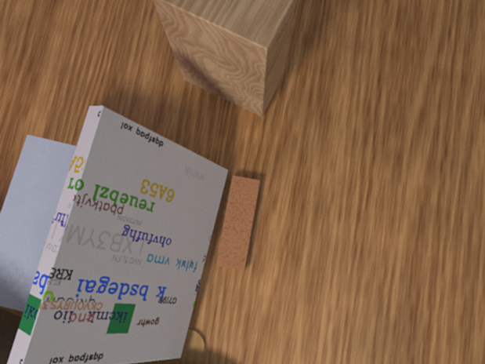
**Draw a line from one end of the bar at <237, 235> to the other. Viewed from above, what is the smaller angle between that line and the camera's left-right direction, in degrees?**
80

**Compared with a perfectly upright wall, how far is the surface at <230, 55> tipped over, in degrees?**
0

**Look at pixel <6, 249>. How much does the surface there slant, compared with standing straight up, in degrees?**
90

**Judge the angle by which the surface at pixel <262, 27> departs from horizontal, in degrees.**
0

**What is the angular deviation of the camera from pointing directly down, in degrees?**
10

